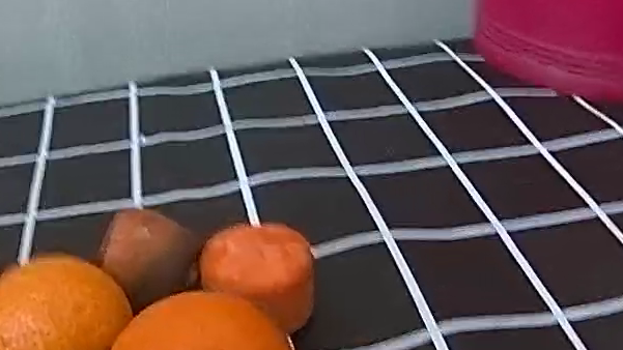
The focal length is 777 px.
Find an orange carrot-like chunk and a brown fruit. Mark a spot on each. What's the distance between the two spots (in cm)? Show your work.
Orange carrot-like chunk: pixel (261, 273), depth ≈ 19.8 cm
Brown fruit: pixel (147, 255), depth ≈ 20.1 cm
Gap across the image ≈ 3.0 cm
Depth gap = 20.1 - 19.8 = 0.3 cm
Total distance = √(gap across the image² + depth gap²) = √(3.0² + 0.3²) = 3.0 cm
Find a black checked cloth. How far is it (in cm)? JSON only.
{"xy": [619, 289], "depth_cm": 20.5}
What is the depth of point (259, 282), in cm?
19.7
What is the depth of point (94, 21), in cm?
38.8
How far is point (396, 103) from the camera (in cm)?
32.5
